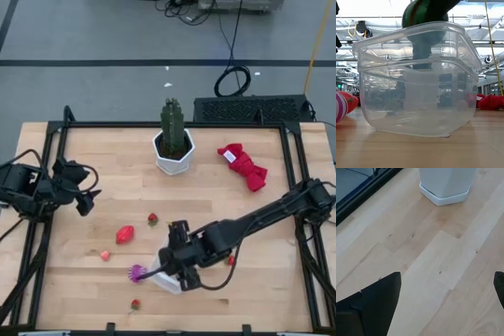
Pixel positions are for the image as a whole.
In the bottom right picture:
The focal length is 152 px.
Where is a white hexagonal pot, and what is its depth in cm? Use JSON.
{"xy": [445, 184], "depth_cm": 30.7}
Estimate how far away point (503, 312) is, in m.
0.257
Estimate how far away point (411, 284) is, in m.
0.285
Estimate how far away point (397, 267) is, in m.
0.301
